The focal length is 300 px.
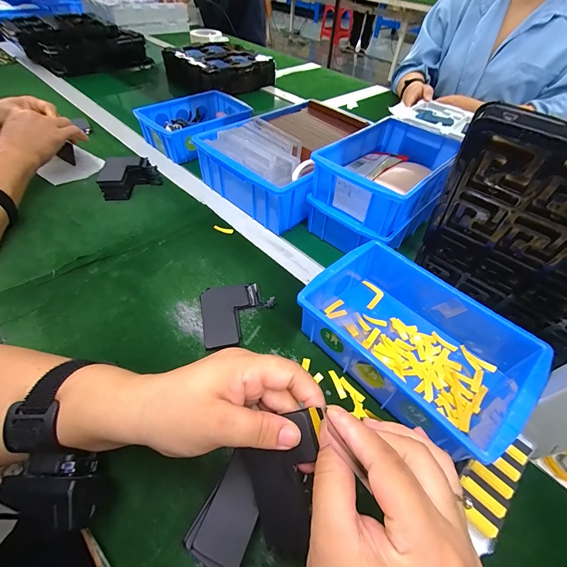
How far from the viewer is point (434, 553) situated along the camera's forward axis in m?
0.12

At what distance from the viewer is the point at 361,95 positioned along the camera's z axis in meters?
0.88

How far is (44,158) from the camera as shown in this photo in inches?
18.36

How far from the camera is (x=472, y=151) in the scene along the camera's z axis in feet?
0.73

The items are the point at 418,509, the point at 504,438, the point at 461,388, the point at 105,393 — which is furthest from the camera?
the point at 461,388

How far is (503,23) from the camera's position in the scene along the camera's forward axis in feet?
2.42

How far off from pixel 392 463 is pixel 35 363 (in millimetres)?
251

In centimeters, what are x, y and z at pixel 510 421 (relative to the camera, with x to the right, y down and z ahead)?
(16.9, 10.2, 22.3)

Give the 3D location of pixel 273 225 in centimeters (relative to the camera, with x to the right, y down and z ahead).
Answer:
(-1.5, -8.7, 44.4)

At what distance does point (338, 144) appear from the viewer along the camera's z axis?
39.0cm

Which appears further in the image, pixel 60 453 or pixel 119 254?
pixel 119 254

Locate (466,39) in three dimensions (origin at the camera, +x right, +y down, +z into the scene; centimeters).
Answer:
(49.0, -65.8, 79.2)

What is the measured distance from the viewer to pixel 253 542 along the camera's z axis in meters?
0.22

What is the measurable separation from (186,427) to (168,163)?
0.53 metres

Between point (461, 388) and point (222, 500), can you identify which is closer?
point (222, 500)

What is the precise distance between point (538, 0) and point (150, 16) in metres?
1.32

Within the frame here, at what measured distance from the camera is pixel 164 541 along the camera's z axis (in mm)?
218

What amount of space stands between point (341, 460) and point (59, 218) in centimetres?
50.1

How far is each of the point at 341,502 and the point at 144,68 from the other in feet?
4.24

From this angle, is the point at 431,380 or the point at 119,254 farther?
the point at 119,254

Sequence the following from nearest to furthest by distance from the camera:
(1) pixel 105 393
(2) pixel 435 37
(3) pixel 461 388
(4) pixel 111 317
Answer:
(1) pixel 105 393 < (3) pixel 461 388 < (4) pixel 111 317 < (2) pixel 435 37

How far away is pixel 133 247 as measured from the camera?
1.350ft

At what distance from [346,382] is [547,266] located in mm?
202
